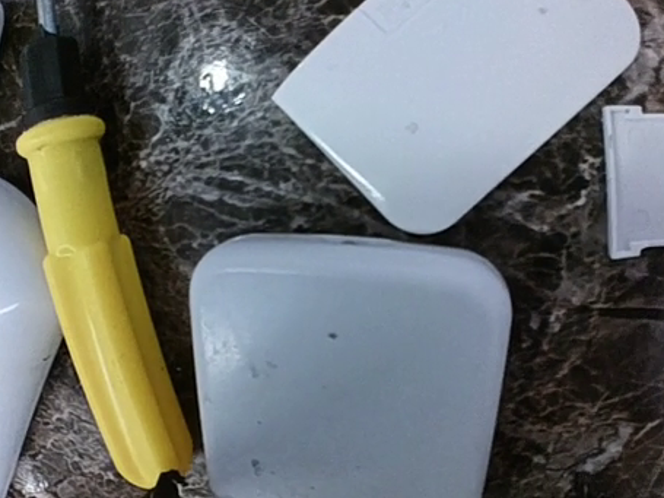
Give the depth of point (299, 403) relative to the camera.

80 mm

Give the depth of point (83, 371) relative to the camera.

93 mm

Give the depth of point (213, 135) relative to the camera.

94 mm

